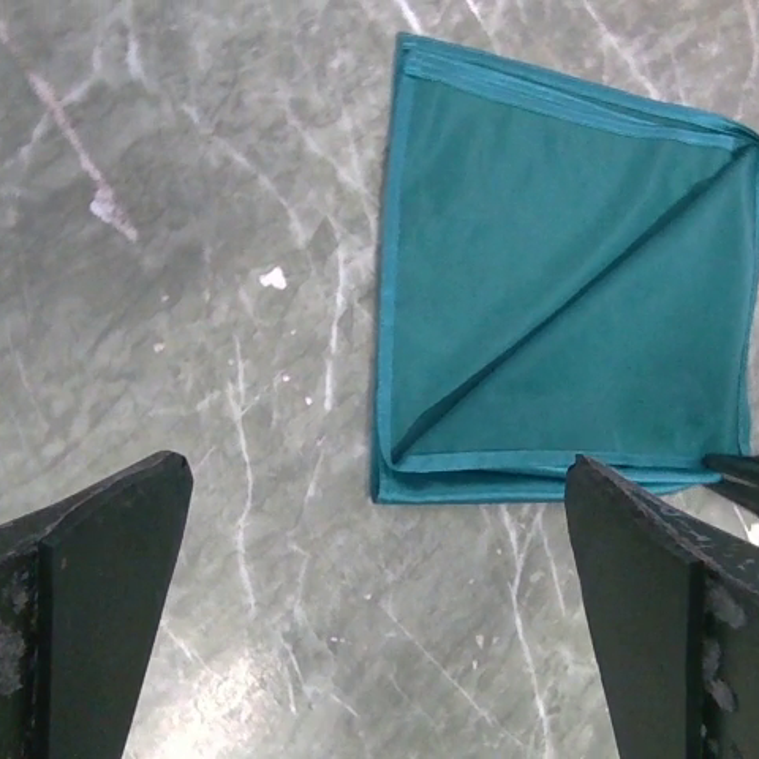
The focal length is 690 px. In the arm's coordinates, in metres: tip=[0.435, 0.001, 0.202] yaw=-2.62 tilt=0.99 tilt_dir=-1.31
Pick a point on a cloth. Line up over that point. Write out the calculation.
Cloth: at (573, 214)
Going straight down, the gripper lands at: (246, 439)
Gap right in the image ≈ 0.186 m
Gap up in the image ≈ 0.132 m
Image right, in the arm's axes = (cos(yaw), sin(yaw)) = (cos(-2.62), sin(-2.62)) = (-0.867, -0.498)
Image up, in the arm's axes = (-sin(yaw), cos(yaw)) = (0.498, -0.867)
Move = gap right × image right + gap up × image up = 0.186 × (-0.867, -0.498) + 0.132 × (0.498, -0.867) = (-0.096, -0.207) m
New position = tip + move = (0.435, 0.001) + (-0.096, -0.207) = (0.339, -0.206) m
Length of the move = √((-0.096)² + (-0.207)²) = 0.228 m
Lined up already (within 0.02 m)? 0.228 ≥ 0.02, so no
